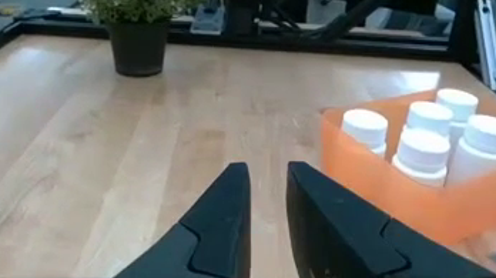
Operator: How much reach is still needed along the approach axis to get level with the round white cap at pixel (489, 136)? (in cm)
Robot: 23.2 centimetres
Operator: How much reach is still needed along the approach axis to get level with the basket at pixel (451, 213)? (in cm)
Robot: 17.7 centimetres
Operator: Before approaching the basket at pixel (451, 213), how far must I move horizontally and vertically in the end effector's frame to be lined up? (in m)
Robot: right by 0.149 metres; down by 0.130 metres
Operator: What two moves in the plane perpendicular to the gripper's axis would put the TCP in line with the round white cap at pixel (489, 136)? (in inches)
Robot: right by 7.8 inches; down by 3.8 inches
